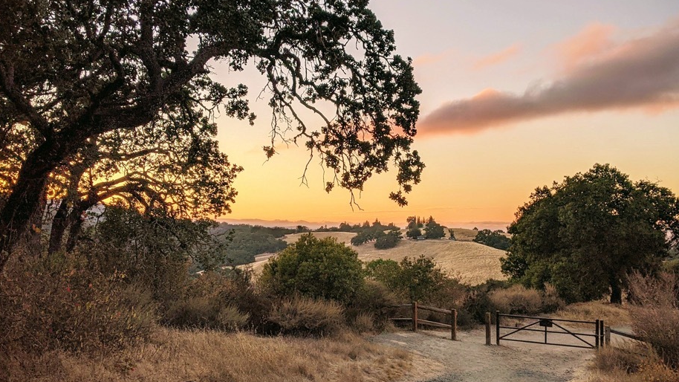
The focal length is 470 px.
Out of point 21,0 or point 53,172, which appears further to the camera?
point 53,172

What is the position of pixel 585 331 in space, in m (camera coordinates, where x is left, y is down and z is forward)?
(-11.87, 6.80, 22.03)

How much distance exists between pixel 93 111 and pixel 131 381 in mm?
4661

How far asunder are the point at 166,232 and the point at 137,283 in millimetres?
1759

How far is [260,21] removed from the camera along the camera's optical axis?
8.88m

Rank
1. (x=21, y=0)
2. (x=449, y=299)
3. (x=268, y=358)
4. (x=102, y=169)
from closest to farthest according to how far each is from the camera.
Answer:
(x=21, y=0), (x=268, y=358), (x=102, y=169), (x=449, y=299)

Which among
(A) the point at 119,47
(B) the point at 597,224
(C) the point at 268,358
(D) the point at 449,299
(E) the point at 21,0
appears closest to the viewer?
(E) the point at 21,0

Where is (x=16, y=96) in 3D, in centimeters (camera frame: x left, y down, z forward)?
(520, -150, 802)

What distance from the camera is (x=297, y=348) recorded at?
12567 mm

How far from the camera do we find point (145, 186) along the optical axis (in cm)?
1652

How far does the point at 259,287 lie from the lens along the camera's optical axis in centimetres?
1923

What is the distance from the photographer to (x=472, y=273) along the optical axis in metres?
59.3

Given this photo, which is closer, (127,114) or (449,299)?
(127,114)

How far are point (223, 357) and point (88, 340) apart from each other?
9.10 ft

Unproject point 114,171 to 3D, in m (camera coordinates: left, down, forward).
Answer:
(6.77, -0.57, 14.71)

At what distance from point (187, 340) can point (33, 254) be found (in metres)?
4.30

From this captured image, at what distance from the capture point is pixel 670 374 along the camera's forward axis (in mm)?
8713

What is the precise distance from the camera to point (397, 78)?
9.94m

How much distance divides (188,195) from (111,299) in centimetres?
641

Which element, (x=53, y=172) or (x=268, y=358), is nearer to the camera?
(x=53, y=172)

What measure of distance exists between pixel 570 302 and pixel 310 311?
70.7ft

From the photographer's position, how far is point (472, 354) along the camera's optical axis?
52.7 ft

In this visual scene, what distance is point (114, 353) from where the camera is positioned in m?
9.23
